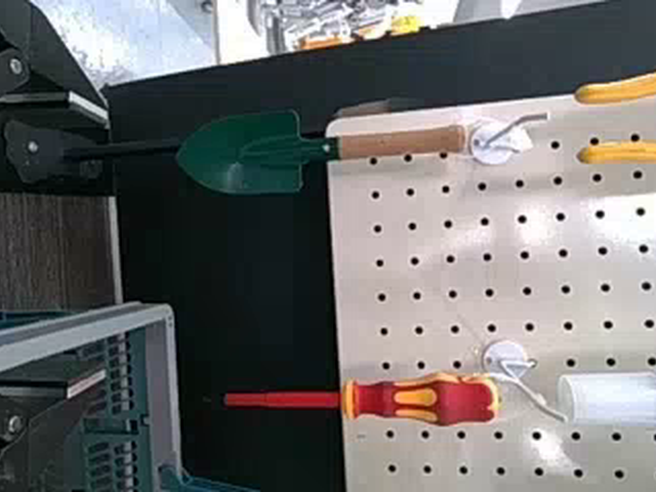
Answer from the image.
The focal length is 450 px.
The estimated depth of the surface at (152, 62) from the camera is 32.7 in.
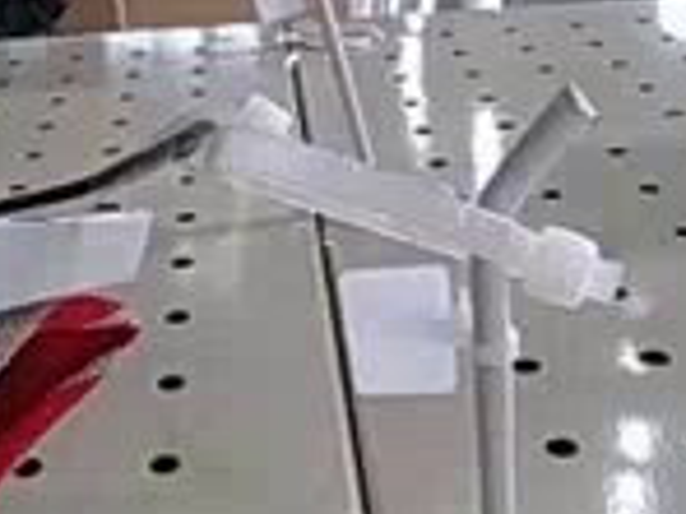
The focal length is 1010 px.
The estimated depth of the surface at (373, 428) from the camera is 8.4 in.
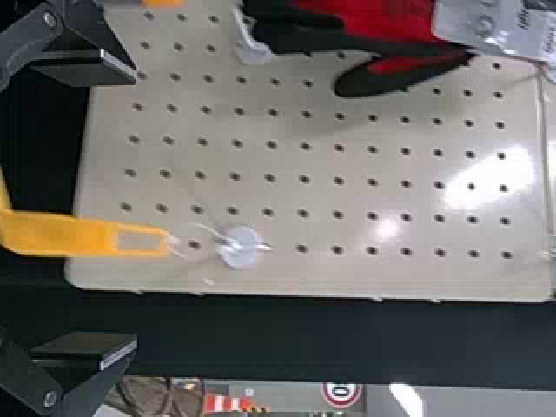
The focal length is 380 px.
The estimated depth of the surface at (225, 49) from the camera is 13.5 in.
